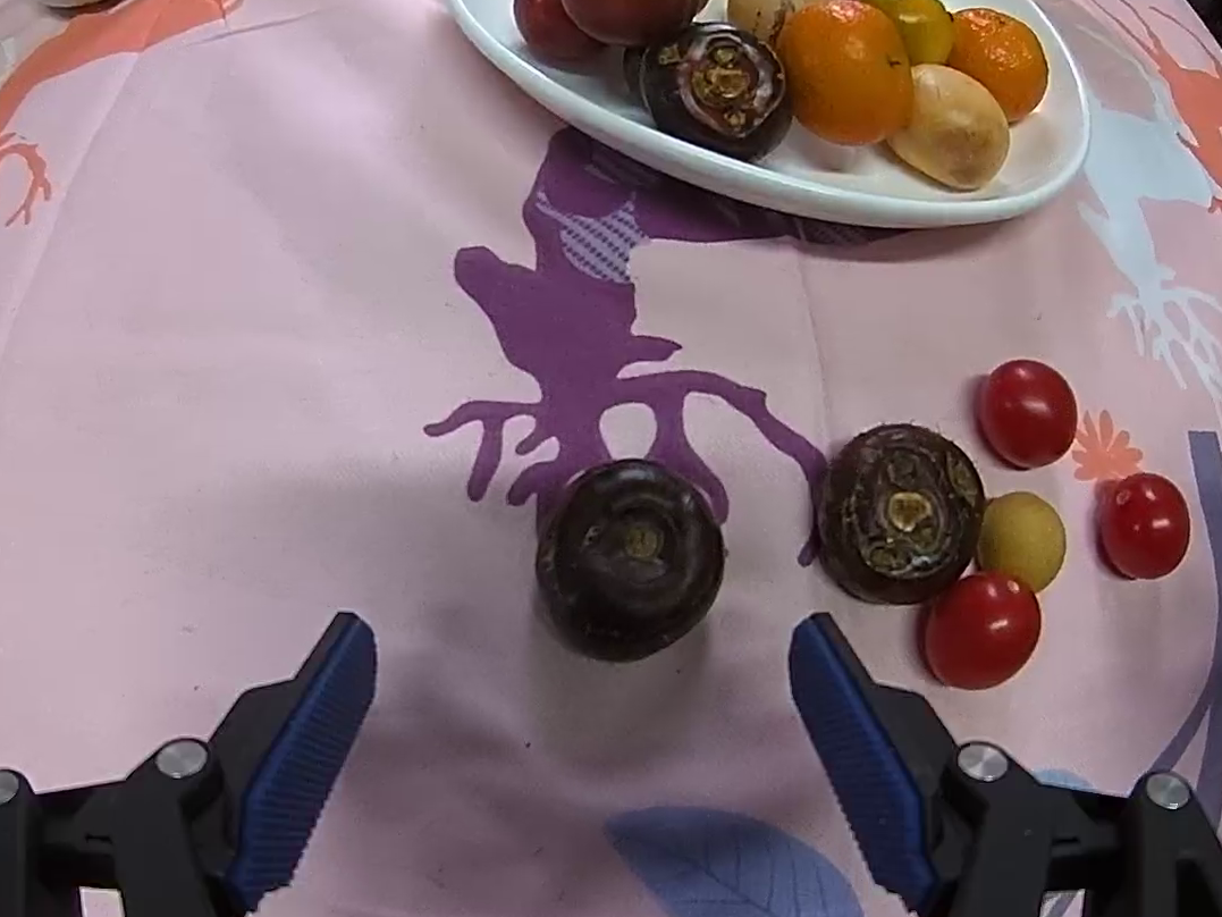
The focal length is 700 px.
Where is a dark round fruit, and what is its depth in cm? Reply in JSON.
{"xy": [633, 549], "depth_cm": 14.5}
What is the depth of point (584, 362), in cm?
17.8
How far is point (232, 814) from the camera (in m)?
0.067
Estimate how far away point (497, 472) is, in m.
0.168
